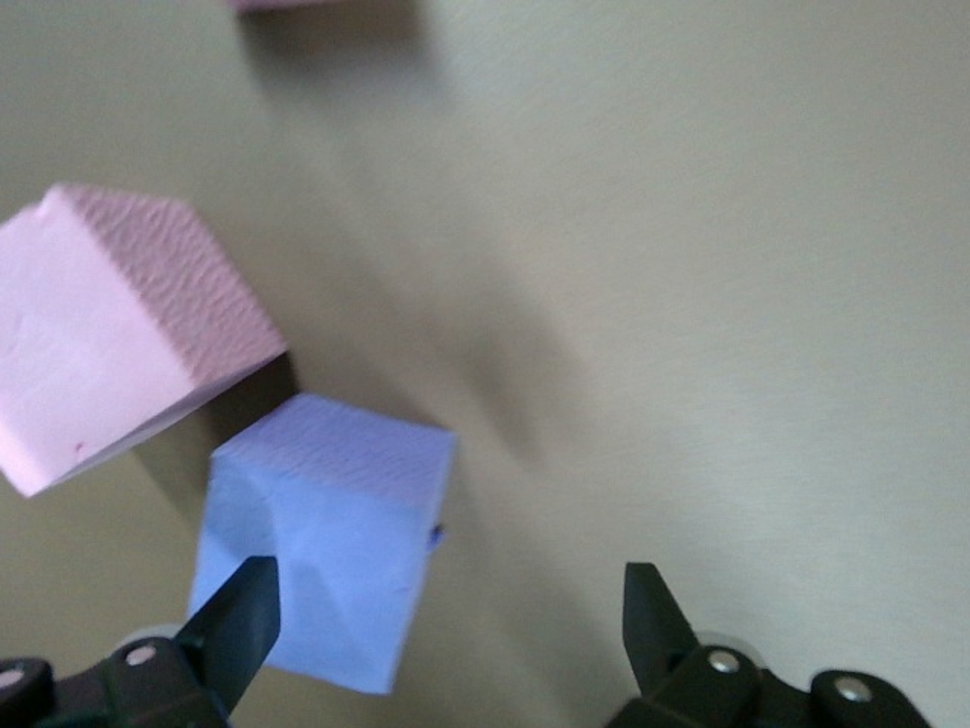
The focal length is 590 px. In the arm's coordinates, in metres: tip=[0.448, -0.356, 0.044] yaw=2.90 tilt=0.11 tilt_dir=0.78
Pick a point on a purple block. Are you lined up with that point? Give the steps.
Purple block: pixel (326, 531)
Going straight down, the gripper lands at: (470, 513)
Error right in the picture ≈ -0.033 m
Error up in the picture ≈ 0.021 m, after correcting for the viewing angle (in raw pixels, the point is below the landing spot)
Picture right, in the arm's axes = (cos(yaw), sin(yaw)) = (cos(2.90), sin(2.90)) = (-0.971, 0.239)
Picture up, in the arm's axes = (-sin(yaw), cos(yaw)) = (-0.239, -0.971)
Move = error right × picture right + error up × picture up = -0.033 × (-0.971, 0.239) + 0.021 × (-0.239, -0.971) = (0.027, -0.028) m
Target = tip + move = (0.448, -0.356) + (0.027, -0.028) = (0.475, -0.384) m
Length of the move = √(0.027² + (-0.028)²) = 0.039 m
Lined up (within 0.02 m)? 0.039 ≥ 0.02, so no
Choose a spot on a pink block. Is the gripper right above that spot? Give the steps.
Pink block: pixel (114, 325)
Going straight down, the gripper lands at: (470, 513)
Error right in the picture ≈ -0.084 m
Error up in the picture ≈ 0.077 m
Picture right, in the arm's axes = (cos(yaw), sin(yaw)) = (cos(2.90), sin(2.90)) = (-0.971, 0.239)
Picture up, in the arm's axes = (-sin(yaw), cos(yaw)) = (-0.239, -0.971)
Move = error right × picture right + error up × picture up = -0.084 × (-0.971, 0.239) + 0.077 × (-0.239, -0.971) = (0.063, -0.095) m
Target = tip + move = (0.448, -0.356) + (0.063, -0.095) = (0.511, -0.451) m
Length of the move = √(0.063² + (-0.095)²) = 0.114 m
Lined up (within 0.02 m)? 0.114 ≥ 0.02, so no
